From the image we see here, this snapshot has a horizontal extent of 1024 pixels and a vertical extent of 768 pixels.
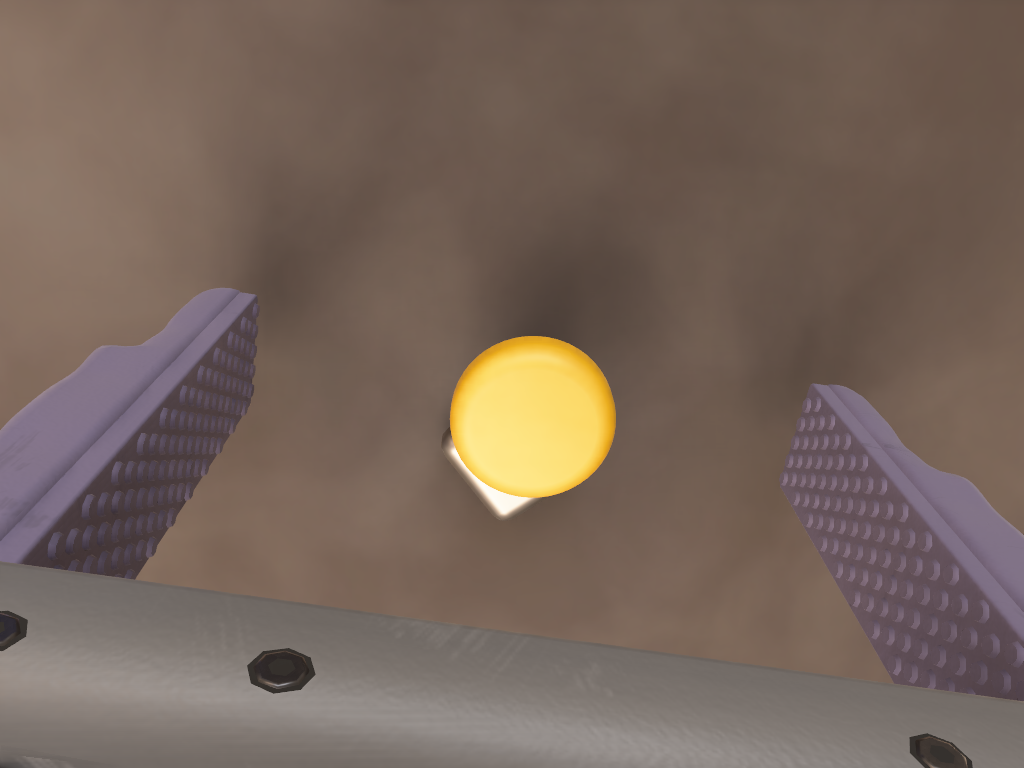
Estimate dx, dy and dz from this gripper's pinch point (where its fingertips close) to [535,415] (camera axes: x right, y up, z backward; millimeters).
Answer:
(1, -4, 15)

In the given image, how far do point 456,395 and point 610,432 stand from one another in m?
0.030

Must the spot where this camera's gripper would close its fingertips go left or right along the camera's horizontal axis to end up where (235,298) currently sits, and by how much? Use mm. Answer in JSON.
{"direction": "left", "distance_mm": 56}

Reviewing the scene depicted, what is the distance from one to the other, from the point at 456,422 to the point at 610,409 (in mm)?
29

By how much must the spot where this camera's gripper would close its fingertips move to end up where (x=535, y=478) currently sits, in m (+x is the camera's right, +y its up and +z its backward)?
(0.001, -0.016, 0.010)

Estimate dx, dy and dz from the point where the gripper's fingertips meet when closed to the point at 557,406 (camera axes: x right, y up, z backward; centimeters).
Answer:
(0.5, -0.2, 1.5)

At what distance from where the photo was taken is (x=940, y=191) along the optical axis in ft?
0.625

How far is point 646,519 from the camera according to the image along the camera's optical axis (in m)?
0.218

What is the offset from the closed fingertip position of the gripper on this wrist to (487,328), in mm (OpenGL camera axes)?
(-9, 14, -15)

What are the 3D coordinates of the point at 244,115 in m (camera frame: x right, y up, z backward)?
(-0.054, 0.054, -0.184)

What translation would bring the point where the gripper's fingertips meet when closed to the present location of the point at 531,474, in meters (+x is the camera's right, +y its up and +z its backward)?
(0.000, -0.016, 0.010)

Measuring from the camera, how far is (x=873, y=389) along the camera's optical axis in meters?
0.206

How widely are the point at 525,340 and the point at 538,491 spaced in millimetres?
30

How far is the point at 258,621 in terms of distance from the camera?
71mm

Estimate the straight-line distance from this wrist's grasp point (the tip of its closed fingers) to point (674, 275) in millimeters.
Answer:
42

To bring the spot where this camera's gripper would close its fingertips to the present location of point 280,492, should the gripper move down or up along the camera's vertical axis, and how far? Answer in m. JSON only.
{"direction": "down", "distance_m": 0.024}

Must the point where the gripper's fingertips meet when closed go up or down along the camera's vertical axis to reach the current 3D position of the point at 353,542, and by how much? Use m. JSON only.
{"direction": "down", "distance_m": 0.036}

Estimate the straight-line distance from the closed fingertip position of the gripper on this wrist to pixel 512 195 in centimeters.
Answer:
4.2

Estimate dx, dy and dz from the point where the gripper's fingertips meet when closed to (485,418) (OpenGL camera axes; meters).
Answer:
(-0.009, -0.005, 0.015)

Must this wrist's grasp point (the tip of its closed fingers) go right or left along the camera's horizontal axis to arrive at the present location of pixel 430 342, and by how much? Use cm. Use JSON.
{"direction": "left", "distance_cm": 2.2}
